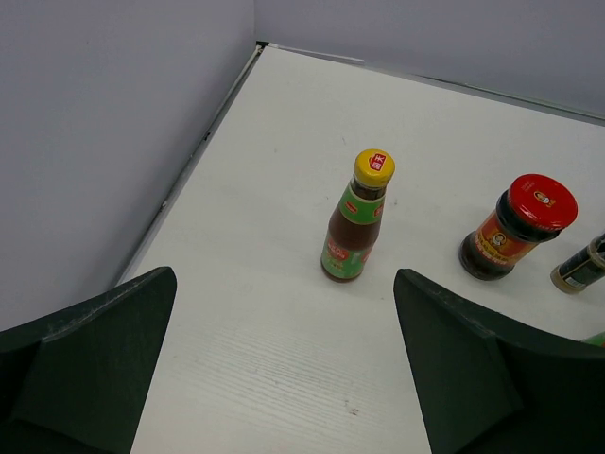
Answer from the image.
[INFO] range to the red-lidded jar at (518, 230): 366 mm
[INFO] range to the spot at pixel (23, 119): 293 mm
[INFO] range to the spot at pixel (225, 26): 584 mm
